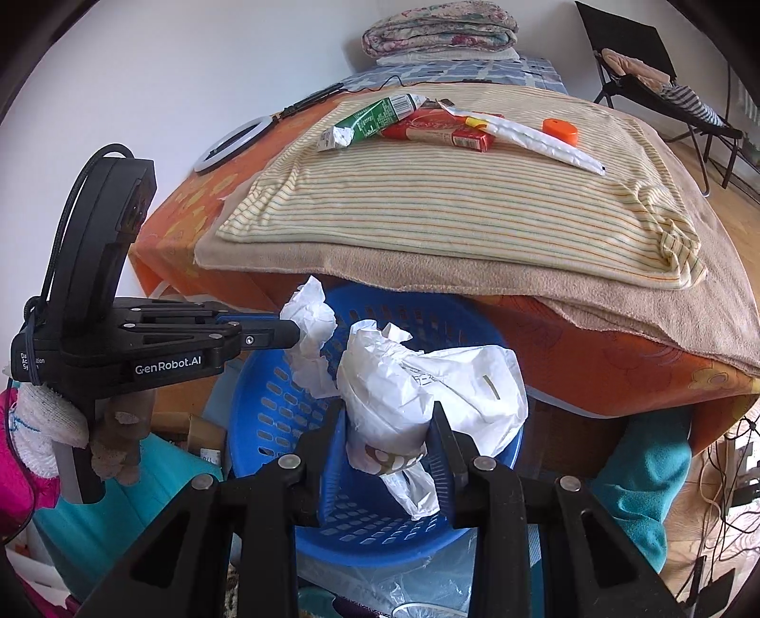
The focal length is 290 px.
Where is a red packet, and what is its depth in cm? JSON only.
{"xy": [437, 128], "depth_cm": 27.3}
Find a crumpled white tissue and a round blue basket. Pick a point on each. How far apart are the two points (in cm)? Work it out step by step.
Crumpled white tissue: pixel (311, 318), depth ≈ 19.4 cm
Round blue basket: pixel (256, 428), depth ≈ 25.9 cm
Offset in the image plane ≈ 12.9 cm
Depth offset = 25.9 − 19.4 = 6.5 cm
Straight-line distance = √(offset in the image plane² + depth offset²) = √(12.9² + 6.5²) = 14.4 cm
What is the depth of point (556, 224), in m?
0.189
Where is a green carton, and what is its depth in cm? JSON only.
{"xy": [371, 121], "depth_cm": 28.3}
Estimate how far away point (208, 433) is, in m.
0.454
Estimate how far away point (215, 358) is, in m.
0.119
